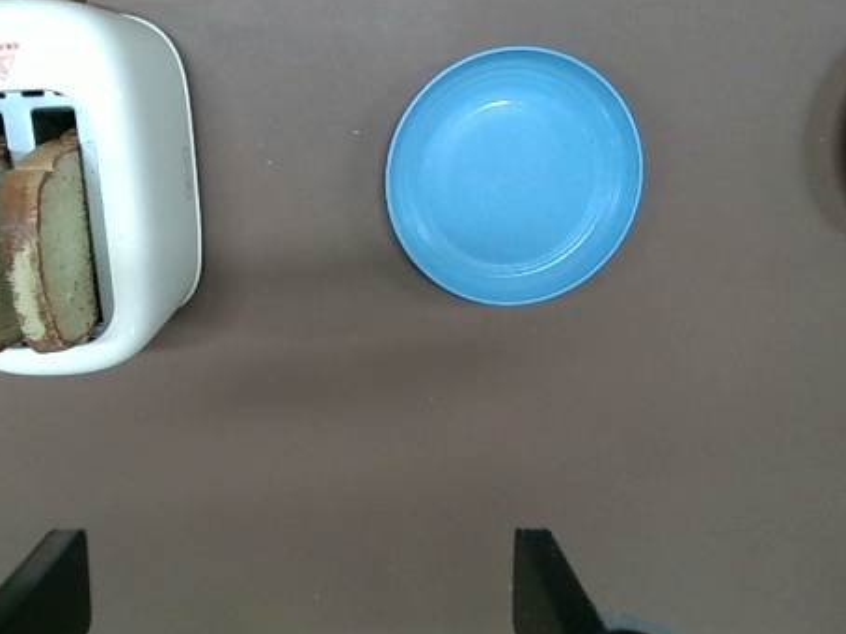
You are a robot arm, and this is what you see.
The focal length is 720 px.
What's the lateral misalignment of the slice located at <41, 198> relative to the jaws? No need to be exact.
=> Should be 0.14m left.
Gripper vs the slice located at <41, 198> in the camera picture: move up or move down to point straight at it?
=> Head up to aim at the slice located at <41, 198>.
